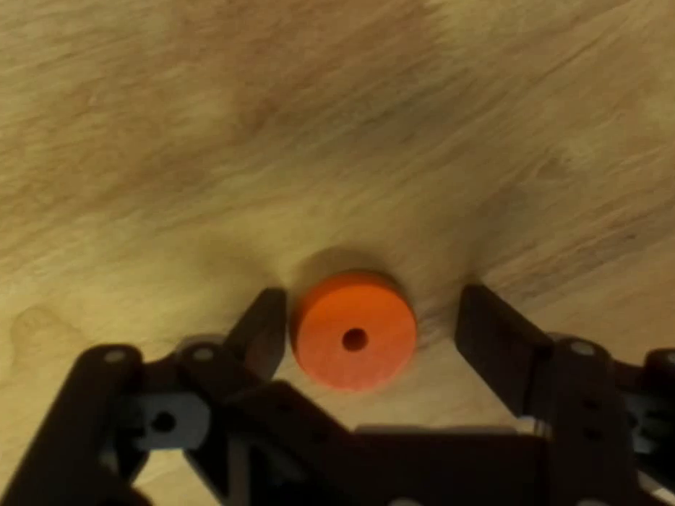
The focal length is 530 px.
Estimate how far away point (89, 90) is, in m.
0.14
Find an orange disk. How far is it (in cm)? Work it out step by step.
Location: (353, 327)
Edge pixels: (301, 366), (403, 298)
Span in pixels = sqrt((403 - 301)**2 + (366 - 298)**2) = 123 px
True span ~ 3.5 cm
Depth = focal length * true span / span in pixels = 530 * 3.5 / 123 = 15.1 cm
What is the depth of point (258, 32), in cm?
13.4
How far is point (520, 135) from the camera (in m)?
0.15
